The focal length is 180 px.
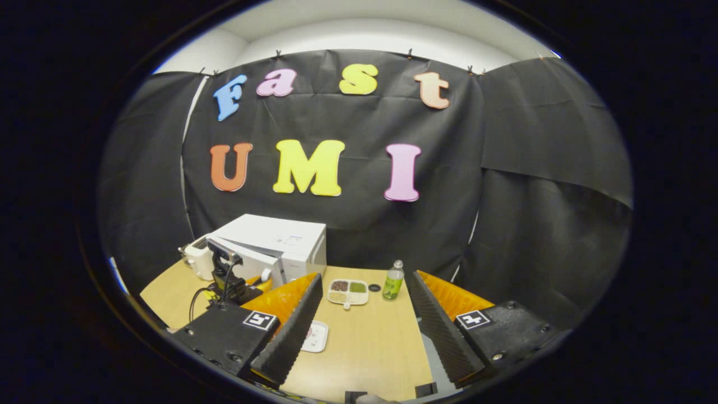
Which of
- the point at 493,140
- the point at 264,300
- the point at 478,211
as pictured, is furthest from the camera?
the point at 478,211

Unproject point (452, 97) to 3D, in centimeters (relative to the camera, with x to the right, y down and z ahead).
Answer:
(47.9, -64.8, 68.4)

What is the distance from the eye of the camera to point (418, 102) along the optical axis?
2.366ft

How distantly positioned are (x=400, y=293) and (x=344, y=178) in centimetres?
63.9

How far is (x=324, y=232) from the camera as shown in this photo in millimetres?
759

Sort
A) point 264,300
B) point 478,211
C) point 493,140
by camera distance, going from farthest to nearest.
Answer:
point 478,211 > point 493,140 > point 264,300

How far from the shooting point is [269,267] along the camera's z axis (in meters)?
0.43

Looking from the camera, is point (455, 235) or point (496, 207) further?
point (455, 235)

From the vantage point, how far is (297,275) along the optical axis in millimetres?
490

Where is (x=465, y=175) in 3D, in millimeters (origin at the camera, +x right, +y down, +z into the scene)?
(532, -181, 795)

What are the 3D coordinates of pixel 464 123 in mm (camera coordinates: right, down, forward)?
(537, -491, 721)

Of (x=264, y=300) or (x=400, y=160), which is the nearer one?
(x=264, y=300)

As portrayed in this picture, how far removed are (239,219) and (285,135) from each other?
52.2 centimetres

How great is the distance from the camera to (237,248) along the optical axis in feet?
1.54

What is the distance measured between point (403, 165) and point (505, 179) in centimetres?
50.6

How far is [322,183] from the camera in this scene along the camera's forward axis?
0.87m

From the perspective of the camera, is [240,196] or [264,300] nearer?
[264,300]

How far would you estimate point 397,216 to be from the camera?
874mm

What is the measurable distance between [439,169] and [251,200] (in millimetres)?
1003

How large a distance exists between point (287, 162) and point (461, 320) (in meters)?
0.93

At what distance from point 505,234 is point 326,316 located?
0.82 m

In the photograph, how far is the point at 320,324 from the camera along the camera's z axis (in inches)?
18.09

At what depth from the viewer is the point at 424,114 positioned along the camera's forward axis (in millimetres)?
741
